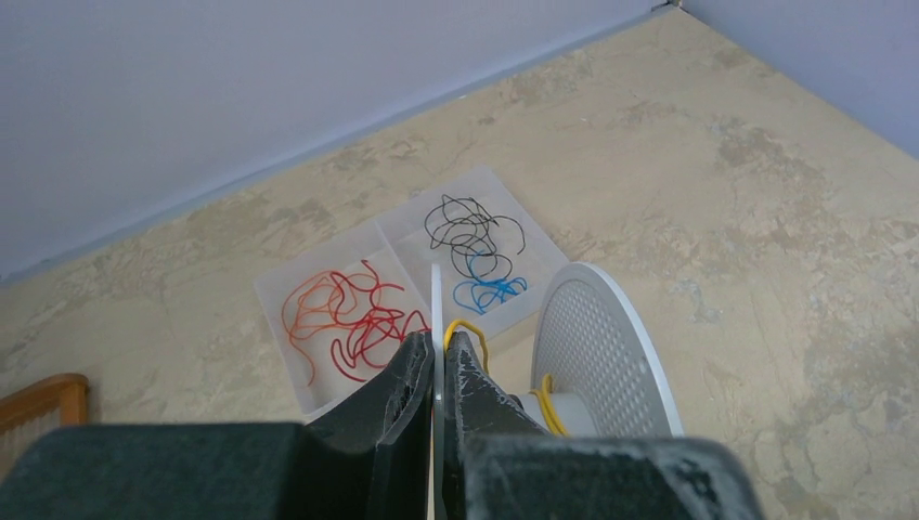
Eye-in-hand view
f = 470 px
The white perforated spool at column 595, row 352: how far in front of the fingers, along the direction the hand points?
2 cm
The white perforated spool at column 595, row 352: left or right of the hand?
Right
